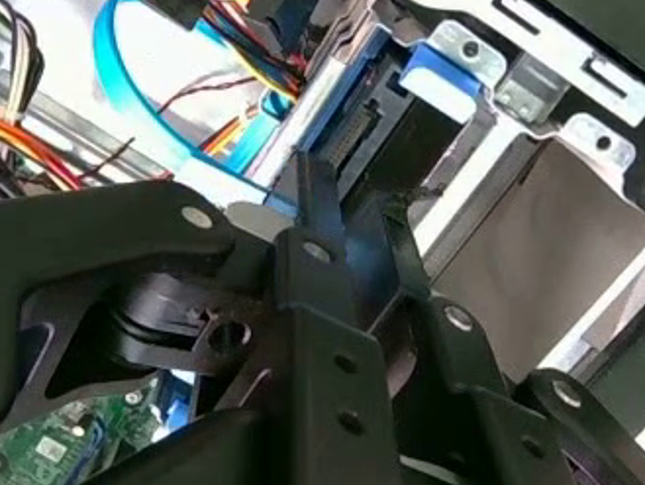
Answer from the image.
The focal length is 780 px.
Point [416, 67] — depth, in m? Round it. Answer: 0.16m
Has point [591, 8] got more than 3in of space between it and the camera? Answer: yes
